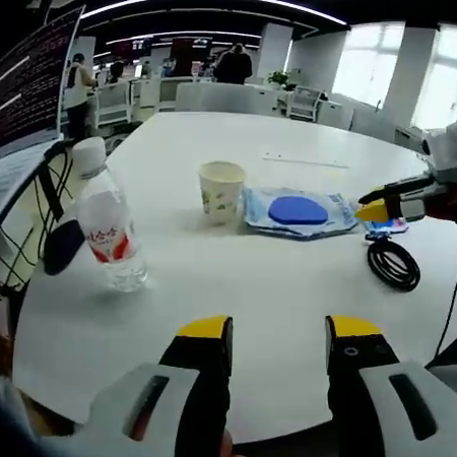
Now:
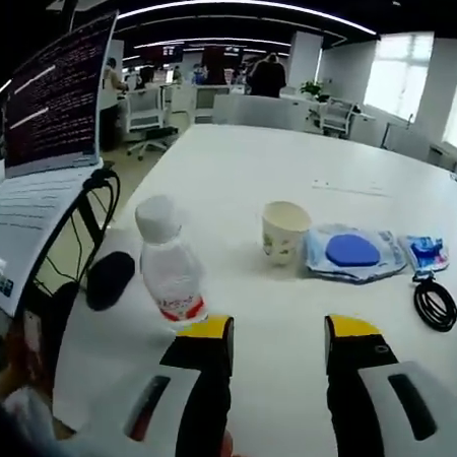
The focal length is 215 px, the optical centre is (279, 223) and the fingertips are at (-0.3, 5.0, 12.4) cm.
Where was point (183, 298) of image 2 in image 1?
[106, 229]
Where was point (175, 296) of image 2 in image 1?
[98, 226]
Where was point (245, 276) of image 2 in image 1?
[185, 235]
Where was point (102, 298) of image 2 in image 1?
[55, 263]
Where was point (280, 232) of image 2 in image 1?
[214, 185]
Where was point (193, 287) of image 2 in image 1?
[116, 220]
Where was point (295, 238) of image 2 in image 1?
[229, 191]
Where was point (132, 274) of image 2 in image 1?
[83, 240]
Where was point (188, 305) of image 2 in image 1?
[112, 240]
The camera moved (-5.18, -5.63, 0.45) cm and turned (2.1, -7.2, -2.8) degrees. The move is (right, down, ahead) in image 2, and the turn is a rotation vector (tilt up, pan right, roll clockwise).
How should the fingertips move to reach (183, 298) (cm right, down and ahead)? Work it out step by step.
In image 1: (106, 229)
Lens distortion: too large to triangulate
Estimated depth ≈ 15.3 cm
Right of the camera ≈ -7.7 cm
Down from the camera ≈ 6.0 cm
Offset = (right, down, depth) - fingertips = (-7.7, 6.0, 15.3) - (-0.3, 5.0, 12.4) = (-7.4, 1.0, 2.9) cm
Would closing now pinch that exact spot? no
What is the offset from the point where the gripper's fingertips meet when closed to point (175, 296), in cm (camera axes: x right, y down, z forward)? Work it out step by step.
In image 1: (98, 226)
Lens distortion: too large to triangulate
Estimated depth ≈ 14.8 cm
Right of the camera ≈ -8.2 cm
Down from the camera ≈ 5.7 cm
Offset = (right, down, depth) - fingertips = (-8.2, 5.7, 14.8) - (-0.3, 5.0, 12.4) = (-7.9, 0.7, 2.4) cm
Would closing now pinch that exact spot? no
